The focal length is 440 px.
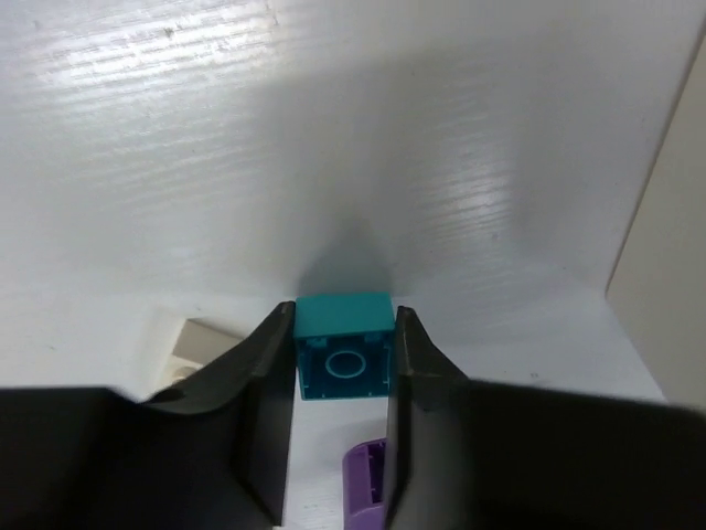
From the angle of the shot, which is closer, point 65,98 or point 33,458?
point 33,458

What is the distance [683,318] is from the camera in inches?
4.78

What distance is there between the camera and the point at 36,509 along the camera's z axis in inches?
1.46

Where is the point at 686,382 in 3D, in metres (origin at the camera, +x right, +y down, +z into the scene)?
(0.093, 0.032, 0.120)

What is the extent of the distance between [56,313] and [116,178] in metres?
0.063

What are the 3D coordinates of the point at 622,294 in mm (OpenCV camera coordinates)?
(95, 9, 152)

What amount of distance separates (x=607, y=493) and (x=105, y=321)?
0.171 meters

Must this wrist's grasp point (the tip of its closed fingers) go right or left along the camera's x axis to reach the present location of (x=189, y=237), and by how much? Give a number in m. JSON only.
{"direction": "left", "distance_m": 0.048}

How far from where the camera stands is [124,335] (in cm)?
16.5

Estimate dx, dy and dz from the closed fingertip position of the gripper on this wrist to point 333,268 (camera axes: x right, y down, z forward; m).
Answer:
(-0.001, -0.017, 0.003)

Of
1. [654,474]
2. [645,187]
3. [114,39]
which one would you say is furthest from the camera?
[645,187]

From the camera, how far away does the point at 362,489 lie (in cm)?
19.0

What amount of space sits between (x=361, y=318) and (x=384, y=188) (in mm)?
43

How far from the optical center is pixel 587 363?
7.24 inches

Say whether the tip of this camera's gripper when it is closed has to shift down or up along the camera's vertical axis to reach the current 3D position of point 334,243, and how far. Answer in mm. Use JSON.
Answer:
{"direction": "up", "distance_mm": 25}

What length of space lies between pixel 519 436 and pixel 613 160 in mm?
129

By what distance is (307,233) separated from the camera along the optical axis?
14.4cm

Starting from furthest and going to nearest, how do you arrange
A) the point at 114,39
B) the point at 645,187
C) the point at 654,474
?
the point at 645,187 > the point at 114,39 > the point at 654,474

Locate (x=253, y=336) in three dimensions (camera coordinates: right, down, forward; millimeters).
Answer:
(-26, 18, 115)

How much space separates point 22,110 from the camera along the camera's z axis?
120 mm

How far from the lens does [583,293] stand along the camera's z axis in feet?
0.534

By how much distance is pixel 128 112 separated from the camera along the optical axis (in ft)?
0.397

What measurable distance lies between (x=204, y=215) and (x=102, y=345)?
2.90 inches

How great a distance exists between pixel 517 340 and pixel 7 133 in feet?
0.611

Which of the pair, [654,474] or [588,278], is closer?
[654,474]

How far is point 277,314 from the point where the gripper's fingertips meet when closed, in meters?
0.023

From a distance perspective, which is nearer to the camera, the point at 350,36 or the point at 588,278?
the point at 350,36
